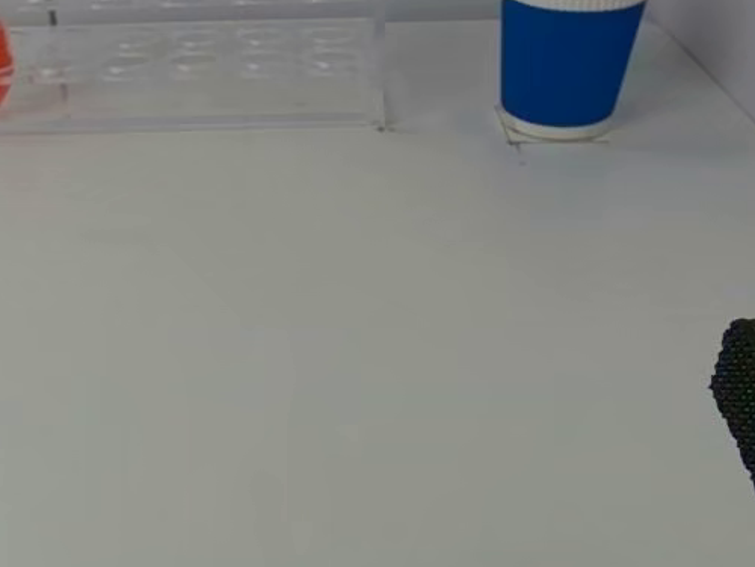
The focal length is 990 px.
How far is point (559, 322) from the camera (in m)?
0.38
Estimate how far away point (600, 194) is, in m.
0.46
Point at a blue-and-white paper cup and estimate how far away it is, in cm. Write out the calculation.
Position in the image: (570, 0)
Edge pixels: (502, 29), (636, 29)
Span in pixels = 636 - 502 = 134 px
Physical span: about 6.3 cm
Distance = focal length * physical span / span in pixels = 990 * 6.3 / 134 = 46.5 cm
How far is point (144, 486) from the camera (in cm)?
31.2
